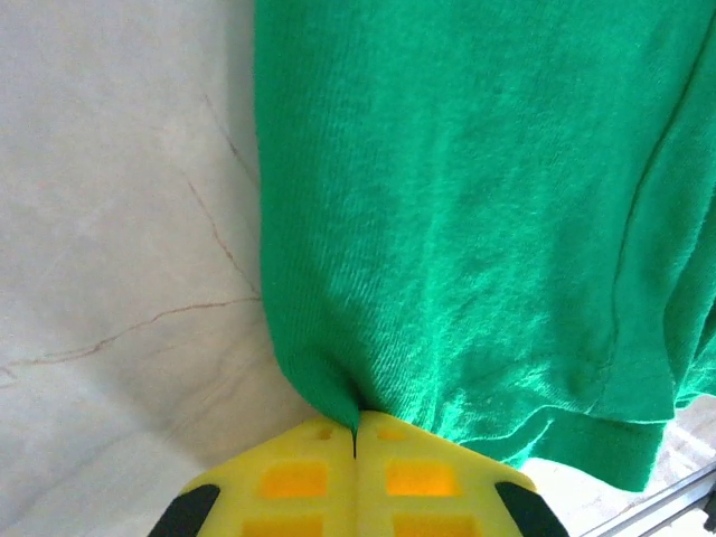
Distance from point (336, 417) to point (301, 110)? [centimeters] Return JSON.
=> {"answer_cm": 5.5}
what is distance of point (75, 120) to the camera
[centimeters] Return JSON.
=> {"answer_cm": 5.4}
which is deeper point (545, 263) or point (301, 110)
Return JSON.
=> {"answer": "point (545, 263)"}
